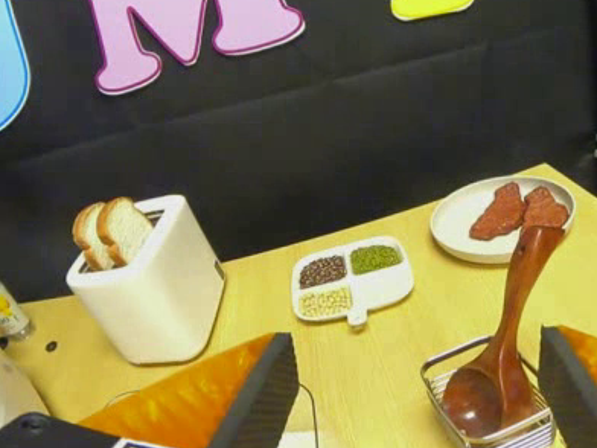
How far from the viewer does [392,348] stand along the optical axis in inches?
19.87

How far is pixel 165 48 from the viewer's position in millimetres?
716

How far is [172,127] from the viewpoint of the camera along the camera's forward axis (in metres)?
0.779

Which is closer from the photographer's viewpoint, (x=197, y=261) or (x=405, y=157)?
(x=197, y=261)

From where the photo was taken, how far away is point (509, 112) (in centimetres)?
84.1

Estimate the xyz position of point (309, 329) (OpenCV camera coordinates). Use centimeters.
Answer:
(0.9, 14.6, 58.0)

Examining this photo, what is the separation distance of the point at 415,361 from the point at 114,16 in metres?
0.699

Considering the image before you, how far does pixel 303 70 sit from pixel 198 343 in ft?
1.644

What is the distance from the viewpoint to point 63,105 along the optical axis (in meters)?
0.741

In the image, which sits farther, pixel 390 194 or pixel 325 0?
pixel 390 194

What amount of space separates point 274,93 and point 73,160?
38.1 cm

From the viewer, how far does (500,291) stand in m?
0.519

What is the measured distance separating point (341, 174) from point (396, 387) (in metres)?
0.493

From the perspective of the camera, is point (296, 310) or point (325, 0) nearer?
point (296, 310)

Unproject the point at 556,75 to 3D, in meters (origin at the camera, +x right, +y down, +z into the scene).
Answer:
(0.508, -0.322, 0.820)

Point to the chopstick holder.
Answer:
(489, 430)

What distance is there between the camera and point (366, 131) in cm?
82.1

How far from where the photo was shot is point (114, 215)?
0.554 metres
